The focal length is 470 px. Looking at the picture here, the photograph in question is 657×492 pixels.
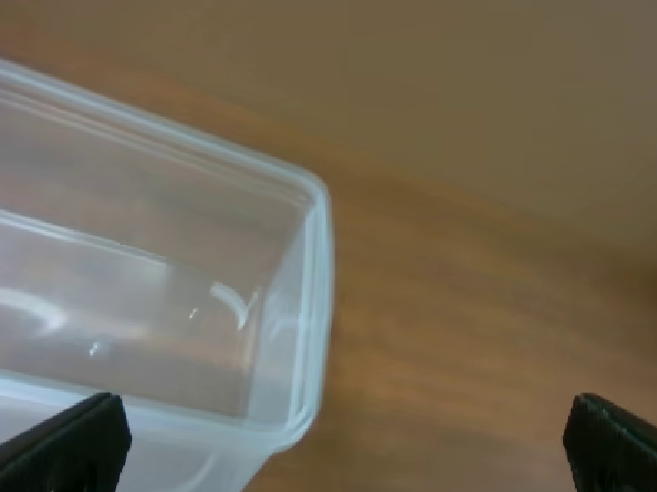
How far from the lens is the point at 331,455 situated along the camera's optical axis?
266 millimetres

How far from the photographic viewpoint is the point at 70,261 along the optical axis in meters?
0.302

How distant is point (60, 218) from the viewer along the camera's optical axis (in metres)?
0.329

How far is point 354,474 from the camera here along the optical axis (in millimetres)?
262

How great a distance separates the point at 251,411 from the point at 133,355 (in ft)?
0.242

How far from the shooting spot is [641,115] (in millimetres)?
575

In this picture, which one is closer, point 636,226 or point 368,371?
point 368,371

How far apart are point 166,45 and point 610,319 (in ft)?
1.978

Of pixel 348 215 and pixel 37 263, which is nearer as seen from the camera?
pixel 37 263

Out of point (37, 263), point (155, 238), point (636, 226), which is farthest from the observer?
point (636, 226)

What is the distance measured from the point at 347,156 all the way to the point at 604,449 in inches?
20.72

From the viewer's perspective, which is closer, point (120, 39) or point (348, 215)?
point (348, 215)

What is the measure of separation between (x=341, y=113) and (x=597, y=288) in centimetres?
39.4

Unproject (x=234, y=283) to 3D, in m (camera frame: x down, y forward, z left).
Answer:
(0.028, 0.341, 0.068)

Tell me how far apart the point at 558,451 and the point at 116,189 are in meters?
0.390

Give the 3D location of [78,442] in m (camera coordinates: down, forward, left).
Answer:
(0.034, 0.081, 0.043)

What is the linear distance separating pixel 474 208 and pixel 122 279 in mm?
455

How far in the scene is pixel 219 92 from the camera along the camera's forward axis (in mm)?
573

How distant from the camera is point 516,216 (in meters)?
0.645

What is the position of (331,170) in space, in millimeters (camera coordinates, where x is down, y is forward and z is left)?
(-87, 539, -4)

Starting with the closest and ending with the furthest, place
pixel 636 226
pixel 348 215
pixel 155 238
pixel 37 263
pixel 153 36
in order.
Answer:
pixel 37 263
pixel 155 238
pixel 348 215
pixel 153 36
pixel 636 226

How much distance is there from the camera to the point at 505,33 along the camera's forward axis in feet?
1.708

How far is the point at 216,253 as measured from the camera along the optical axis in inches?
14.13
